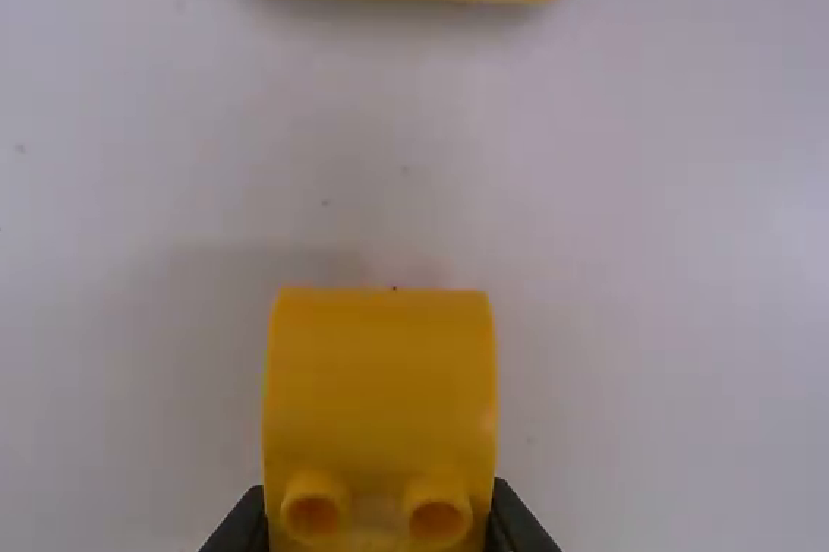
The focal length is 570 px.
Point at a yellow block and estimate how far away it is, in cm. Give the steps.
Pixel: (380, 377)
Edges: (263, 458), (496, 465)
Apparent size = sqrt((496 - 263)**2 + (465 - 458)**2) = 233 px
Actual size ~ 3.2 cm
Distance from the camera = focal length * actual size / apparent size = 570 * 3.2 / 233 = 7.8 cm
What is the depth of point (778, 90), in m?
0.099
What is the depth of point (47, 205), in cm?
10.3
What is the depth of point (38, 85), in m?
0.098
